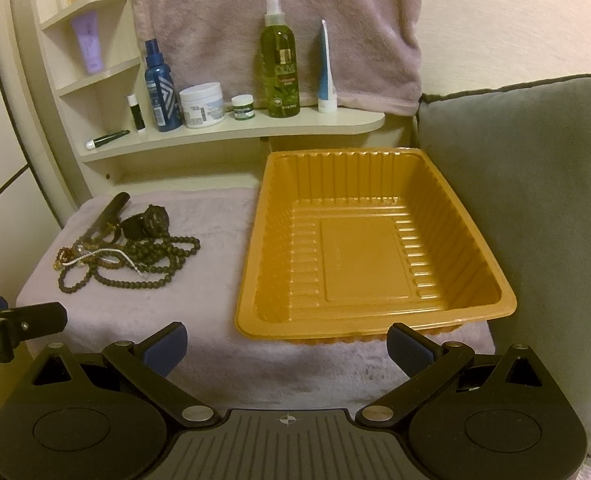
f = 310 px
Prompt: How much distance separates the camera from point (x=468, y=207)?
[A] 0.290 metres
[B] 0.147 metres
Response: [A]

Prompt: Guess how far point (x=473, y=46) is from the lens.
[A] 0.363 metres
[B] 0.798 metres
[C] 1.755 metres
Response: [A]

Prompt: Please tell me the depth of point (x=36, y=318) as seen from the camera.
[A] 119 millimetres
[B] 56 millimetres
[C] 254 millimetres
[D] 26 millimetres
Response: [A]

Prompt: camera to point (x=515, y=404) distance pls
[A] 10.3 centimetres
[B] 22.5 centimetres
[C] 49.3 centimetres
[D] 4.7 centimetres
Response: [D]

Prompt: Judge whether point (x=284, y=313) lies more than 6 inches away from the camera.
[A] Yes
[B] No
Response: [A]

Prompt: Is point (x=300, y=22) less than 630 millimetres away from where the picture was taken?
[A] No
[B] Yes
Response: [B]

